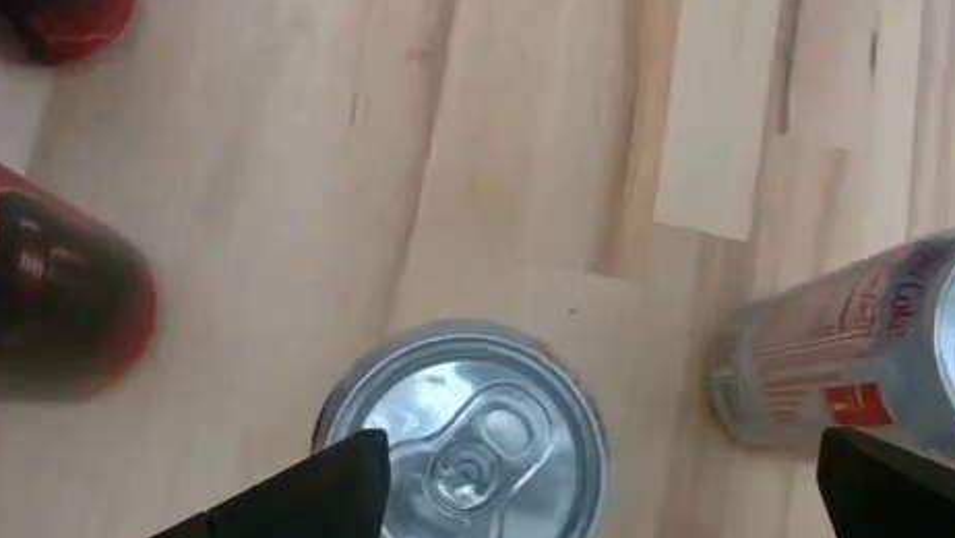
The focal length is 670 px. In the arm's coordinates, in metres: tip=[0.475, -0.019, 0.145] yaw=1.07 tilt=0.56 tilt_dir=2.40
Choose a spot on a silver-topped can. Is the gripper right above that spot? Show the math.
Silver-topped can: pixel (459, 474)
Going straight down, the gripper lands at: (584, 453)
Gap right in the picture ≈ -0.024 m
Gap up in the picture ≈ -0.004 m
Picture right, in the arm's axes = (cos(yaw), sin(yaw)) = (cos(1.07), sin(1.07)) = (0.480, 0.877)
Picture up, in the arm's axes = (-sin(yaw), cos(yaw)) = (-0.877, 0.480)
Move = gap right · picture right + gap up · picture up = -0.024 · (0.480, 0.877) + (-0.004) · (-0.877, 0.480) = (-0.008, -0.023) m
Goal = tip + move = (0.475, -0.019) + (-0.008, -0.023) = (0.467, -0.042) m
Length of the move = √((-0.008)² + (-0.023)²) = 0.024 m
Lined up (within 0.02 m)? 0.024 ≥ 0.02, so no
